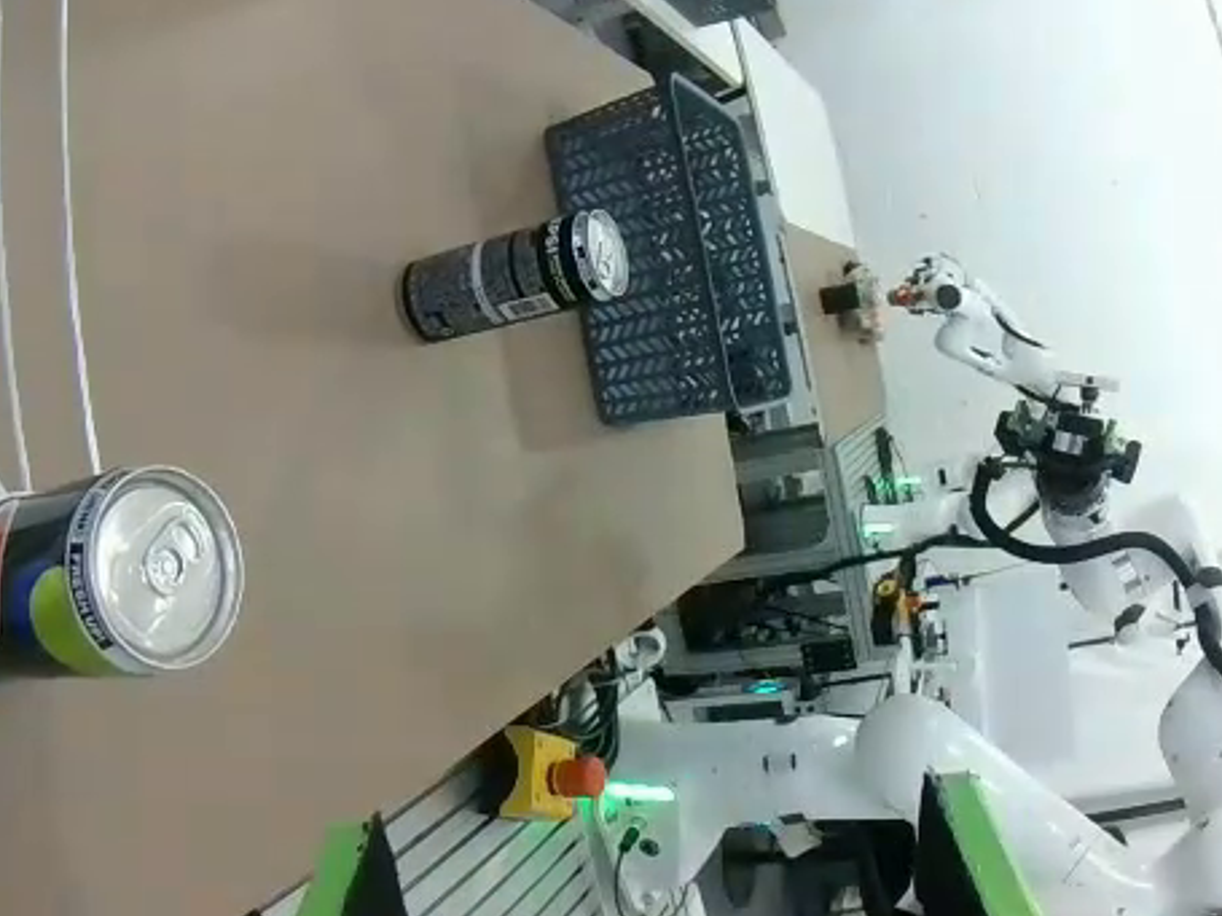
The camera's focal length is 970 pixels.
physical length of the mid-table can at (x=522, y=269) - 149 mm
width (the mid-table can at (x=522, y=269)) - 54 mm
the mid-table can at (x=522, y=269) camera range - 551 mm
